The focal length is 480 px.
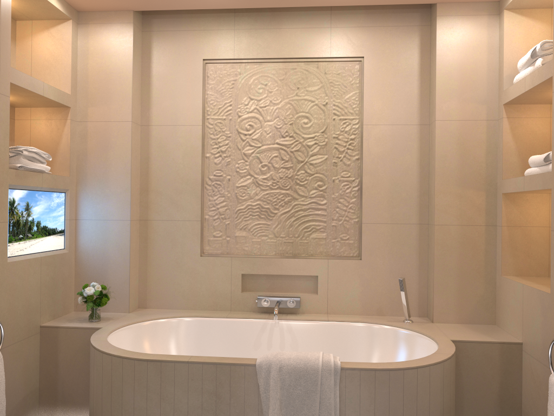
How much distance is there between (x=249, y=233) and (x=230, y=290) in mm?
399

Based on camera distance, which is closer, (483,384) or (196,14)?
(483,384)

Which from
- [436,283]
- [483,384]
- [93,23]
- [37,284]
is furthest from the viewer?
[93,23]

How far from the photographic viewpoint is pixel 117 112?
312cm

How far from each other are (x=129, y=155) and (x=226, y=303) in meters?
1.16

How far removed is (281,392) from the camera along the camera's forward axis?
2061mm

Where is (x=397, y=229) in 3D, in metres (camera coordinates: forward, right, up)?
(3.10, 0.78, -0.14)

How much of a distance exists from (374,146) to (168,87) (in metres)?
1.43

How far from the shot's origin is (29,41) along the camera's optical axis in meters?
3.09

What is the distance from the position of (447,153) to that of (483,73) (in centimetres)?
53

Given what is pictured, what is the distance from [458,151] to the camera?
9.60ft

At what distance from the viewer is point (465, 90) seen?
2926 millimetres

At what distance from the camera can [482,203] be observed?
2.91m

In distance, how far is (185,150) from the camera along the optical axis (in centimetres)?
323

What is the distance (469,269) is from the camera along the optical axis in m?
2.92

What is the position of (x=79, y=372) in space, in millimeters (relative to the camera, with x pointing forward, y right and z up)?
(2734, -1127, -939)

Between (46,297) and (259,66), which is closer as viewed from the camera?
(46,297)

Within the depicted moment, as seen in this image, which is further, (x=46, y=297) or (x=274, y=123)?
(x=274, y=123)

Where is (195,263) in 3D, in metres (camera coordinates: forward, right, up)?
(3.22, -0.55, -0.37)

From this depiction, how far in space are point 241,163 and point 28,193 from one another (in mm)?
1287

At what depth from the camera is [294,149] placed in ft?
10.5

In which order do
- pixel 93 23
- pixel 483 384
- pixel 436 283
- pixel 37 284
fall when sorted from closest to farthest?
pixel 483 384
pixel 37 284
pixel 436 283
pixel 93 23

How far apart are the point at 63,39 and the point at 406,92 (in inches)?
87.8
